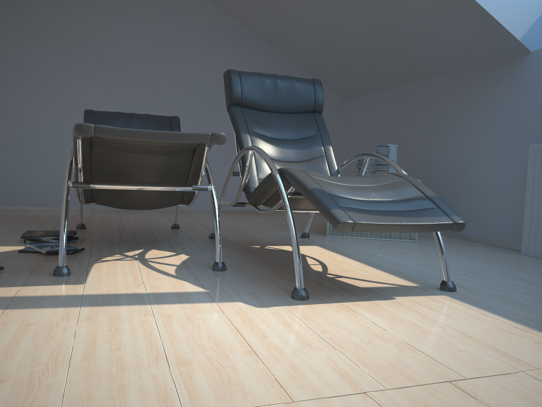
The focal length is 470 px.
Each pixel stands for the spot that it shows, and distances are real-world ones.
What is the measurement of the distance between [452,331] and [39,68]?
498cm

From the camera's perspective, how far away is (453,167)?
14.1 ft

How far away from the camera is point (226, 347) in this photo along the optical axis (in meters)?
1.39

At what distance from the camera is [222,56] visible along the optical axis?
566cm

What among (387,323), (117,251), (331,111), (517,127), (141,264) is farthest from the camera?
(331,111)

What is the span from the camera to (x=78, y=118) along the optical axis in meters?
5.19

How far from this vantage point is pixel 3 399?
41.0 inches

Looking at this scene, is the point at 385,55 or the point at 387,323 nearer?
the point at 387,323

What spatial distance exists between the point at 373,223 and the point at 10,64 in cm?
465

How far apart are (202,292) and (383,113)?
3995 millimetres

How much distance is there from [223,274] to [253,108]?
1.43m

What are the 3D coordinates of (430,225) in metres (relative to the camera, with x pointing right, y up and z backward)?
(0.67, -0.09, -1.97)

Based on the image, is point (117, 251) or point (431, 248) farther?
point (431, 248)

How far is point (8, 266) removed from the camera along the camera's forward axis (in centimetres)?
236

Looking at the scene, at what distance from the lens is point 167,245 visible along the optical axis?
3.18 meters

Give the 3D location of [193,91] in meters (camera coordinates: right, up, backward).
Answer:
(-0.92, 1.32, -5.58)

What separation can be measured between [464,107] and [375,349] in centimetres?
334

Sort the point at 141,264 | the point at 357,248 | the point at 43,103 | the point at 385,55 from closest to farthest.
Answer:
the point at 141,264, the point at 357,248, the point at 385,55, the point at 43,103

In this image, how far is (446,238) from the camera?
4.18 m

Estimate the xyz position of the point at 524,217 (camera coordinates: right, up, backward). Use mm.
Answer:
(1838, -102, -3399)

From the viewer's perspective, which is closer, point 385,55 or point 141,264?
point 141,264

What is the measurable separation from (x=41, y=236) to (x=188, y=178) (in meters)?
1.08

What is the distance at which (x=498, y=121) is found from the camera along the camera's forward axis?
3801 mm
